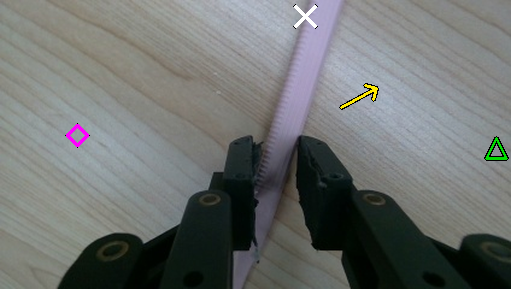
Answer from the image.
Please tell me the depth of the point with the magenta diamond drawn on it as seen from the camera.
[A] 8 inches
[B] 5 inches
[B] 5 inches

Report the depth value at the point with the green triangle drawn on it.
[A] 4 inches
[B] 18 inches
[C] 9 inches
[A] 4 inches

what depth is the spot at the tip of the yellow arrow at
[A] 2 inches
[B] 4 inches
[B] 4 inches

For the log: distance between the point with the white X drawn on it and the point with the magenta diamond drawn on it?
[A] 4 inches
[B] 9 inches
[A] 4 inches

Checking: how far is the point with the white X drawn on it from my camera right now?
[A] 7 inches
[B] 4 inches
[B] 4 inches

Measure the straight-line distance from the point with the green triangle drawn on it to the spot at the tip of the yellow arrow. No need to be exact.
2 inches

